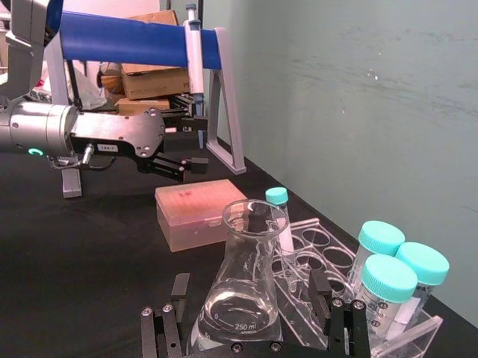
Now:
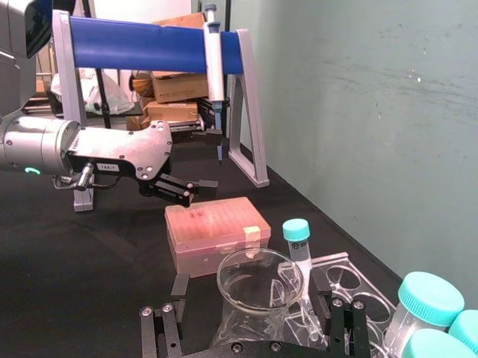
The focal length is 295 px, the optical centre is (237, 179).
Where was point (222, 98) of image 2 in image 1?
[202, 91]
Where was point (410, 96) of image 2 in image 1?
[369, 92]
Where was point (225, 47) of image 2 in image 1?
[205, 43]
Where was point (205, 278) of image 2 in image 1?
[196, 250]
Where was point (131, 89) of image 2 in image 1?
[100, 86]
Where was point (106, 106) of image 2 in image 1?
[79, 101]
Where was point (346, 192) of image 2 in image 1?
[315, 182]
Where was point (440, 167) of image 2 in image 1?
[395, 155]
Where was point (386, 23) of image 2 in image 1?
[347, 26]
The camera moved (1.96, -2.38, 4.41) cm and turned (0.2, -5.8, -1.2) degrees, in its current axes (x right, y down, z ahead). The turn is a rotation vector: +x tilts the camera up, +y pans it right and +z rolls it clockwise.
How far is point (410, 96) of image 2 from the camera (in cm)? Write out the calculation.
Match in image 1: (369, 92)
Lens distortion: small
Without the rotation = (369, 92) rotated by (-0.2, 5.8, 1.2) degrees = (408, 92)
Disparity in y = 92 − 96 = -4 px, too small to triangulate
Estimated depth ≈ 70.4 cm
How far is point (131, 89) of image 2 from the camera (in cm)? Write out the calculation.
Match in image 1: (100, 86)
Lens distortion: small
Without the rotation = (100, 86) rotated by (-0.2, 5.8, 1.2) degrees = (137, 88)
Disparity in x = 137 − 131 = 6 px, too small to triangulate
Estimated depth ≈ 233.6 cm
